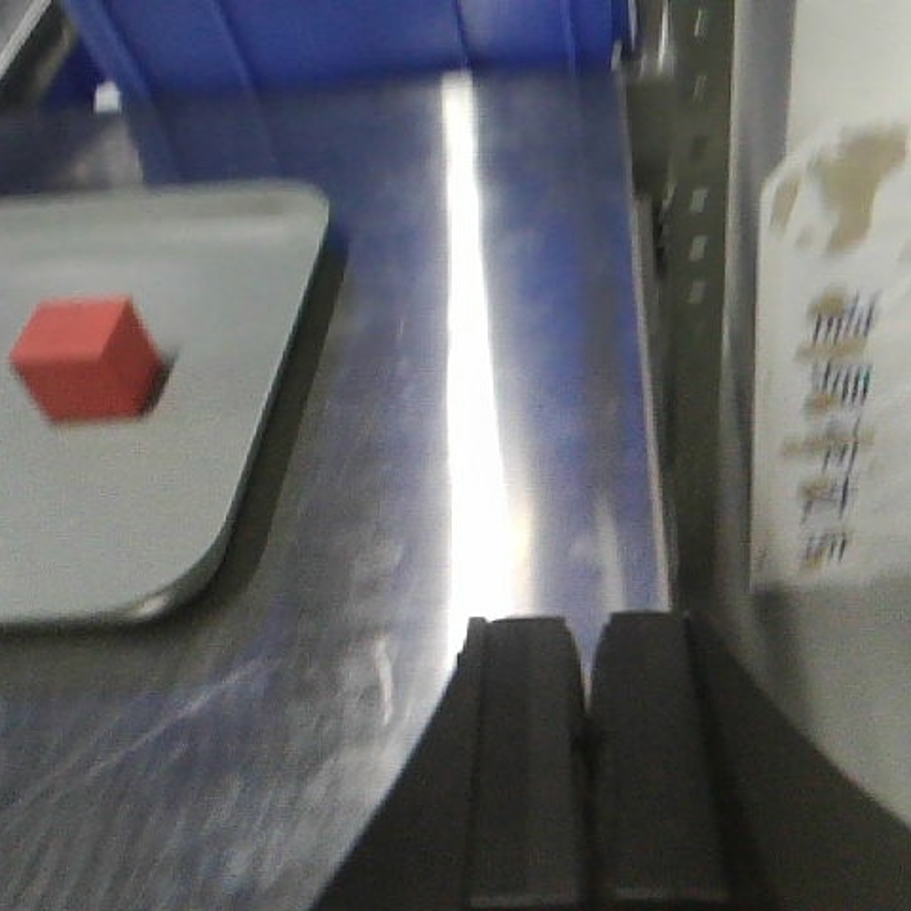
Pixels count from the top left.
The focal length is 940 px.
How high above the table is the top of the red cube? 41 mm.
